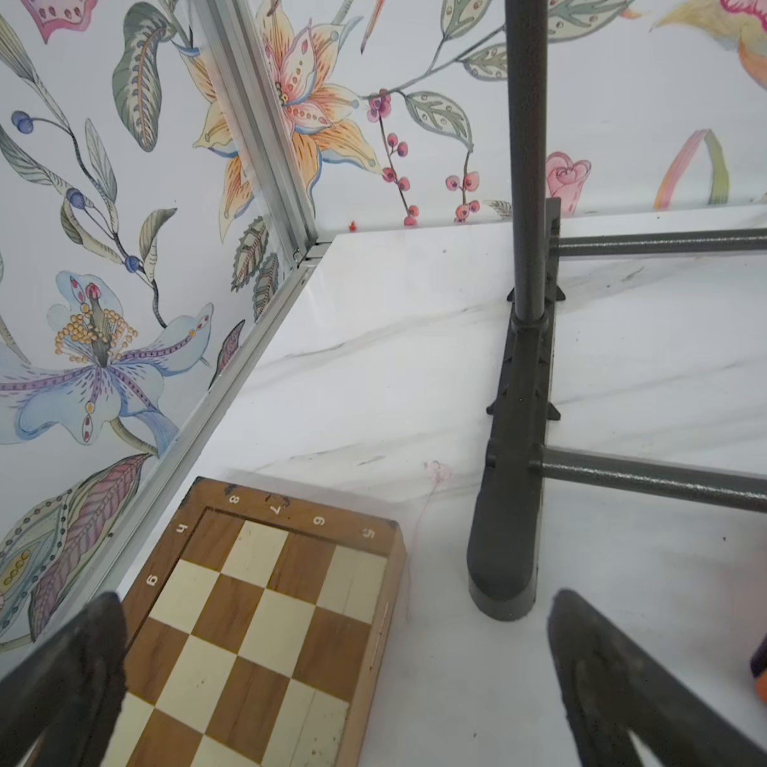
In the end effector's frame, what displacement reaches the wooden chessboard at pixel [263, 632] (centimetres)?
3.1 centimeters to the left, 8.0 centimeters down and 5.0 centimeters forward
